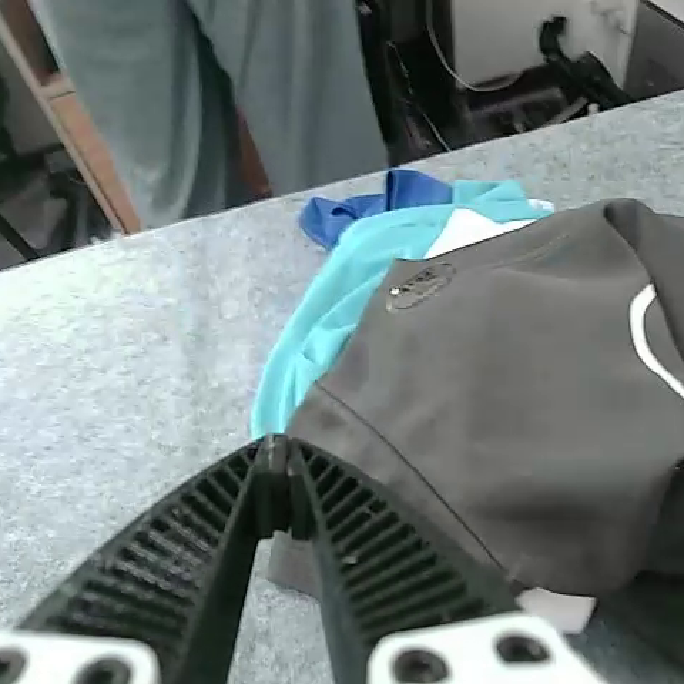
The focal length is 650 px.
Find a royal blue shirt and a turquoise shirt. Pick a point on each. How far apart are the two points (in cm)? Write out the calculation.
Royal blue shirt: pixel (369, 200), depth ≈ 45.5 cm
Turquoise shirt: pixel (327, 305), depth ≈ 36.2 cm
Difference in the image plane ≈ 8.5 cm
Depth difference = 45.5 − 36.2 = 9.3 cm
Total distance = √(difference in the image plane² + depth difference²) = √(8.5² + 9.3²) = 12.6 cm
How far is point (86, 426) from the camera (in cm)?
37.9
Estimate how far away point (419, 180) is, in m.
0.446
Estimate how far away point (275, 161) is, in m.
0.938
